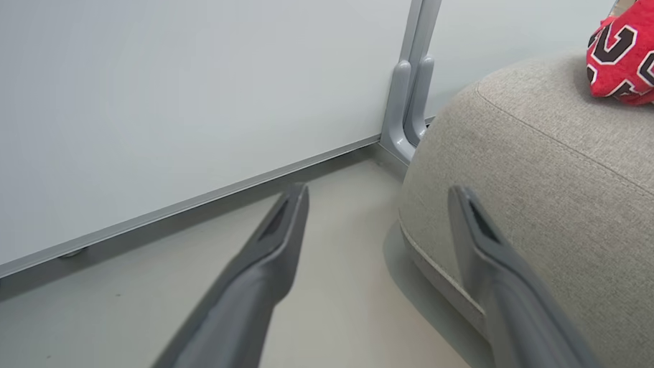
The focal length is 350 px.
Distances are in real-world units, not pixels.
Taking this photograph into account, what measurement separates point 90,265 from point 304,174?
376 mm

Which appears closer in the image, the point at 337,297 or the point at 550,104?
the point at 550,104

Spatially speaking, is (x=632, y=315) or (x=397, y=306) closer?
(x=632, y=315)

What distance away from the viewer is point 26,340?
45.1 cm

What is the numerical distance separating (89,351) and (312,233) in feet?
1.09

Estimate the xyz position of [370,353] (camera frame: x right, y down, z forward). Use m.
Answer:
(0.059, 0.227, 0.467)

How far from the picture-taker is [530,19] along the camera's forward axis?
0.81m

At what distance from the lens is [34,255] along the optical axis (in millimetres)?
460

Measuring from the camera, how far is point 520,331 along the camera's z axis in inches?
2.38

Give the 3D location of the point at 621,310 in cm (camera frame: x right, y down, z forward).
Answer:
(24.6, 10.7, 26.2)

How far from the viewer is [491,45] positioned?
78.4 centimetres

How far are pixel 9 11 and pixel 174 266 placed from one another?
36.1cm

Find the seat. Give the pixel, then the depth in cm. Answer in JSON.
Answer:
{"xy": [626, 232], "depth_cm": 25.4}

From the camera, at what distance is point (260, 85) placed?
50.2cm

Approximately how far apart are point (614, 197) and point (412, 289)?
0.34 m

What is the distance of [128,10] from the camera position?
362 mm

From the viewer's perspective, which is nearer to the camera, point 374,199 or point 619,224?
point 619,224

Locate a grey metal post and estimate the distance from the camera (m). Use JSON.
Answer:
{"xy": [410, 74], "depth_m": 0.679}

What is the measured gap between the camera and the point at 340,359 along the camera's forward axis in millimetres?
460
